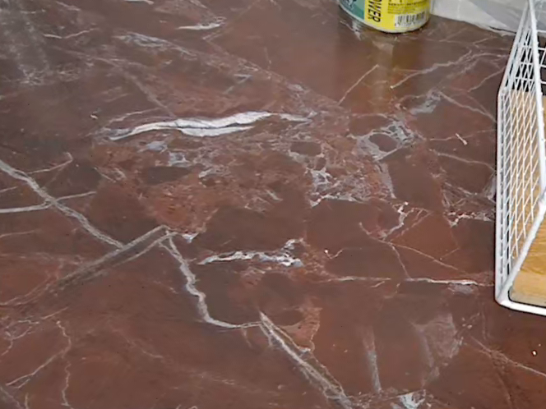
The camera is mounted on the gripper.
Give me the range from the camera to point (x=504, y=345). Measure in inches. 11.2
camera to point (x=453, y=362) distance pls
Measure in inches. 11.1
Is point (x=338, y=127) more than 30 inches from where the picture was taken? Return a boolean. false
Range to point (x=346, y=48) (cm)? 47.0
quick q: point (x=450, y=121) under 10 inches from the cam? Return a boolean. false
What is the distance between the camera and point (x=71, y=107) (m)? 0.422
